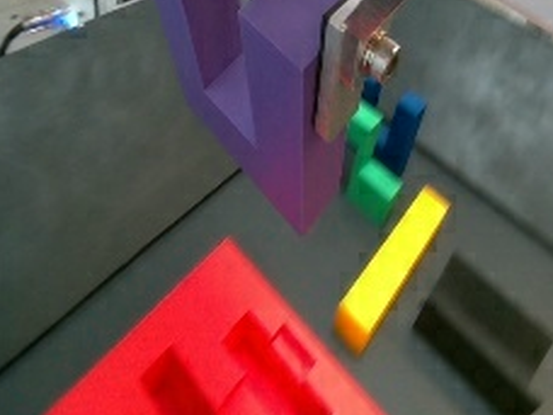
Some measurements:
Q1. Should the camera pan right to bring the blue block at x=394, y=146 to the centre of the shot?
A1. yes

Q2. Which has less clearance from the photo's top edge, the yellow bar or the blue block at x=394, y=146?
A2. the blue block

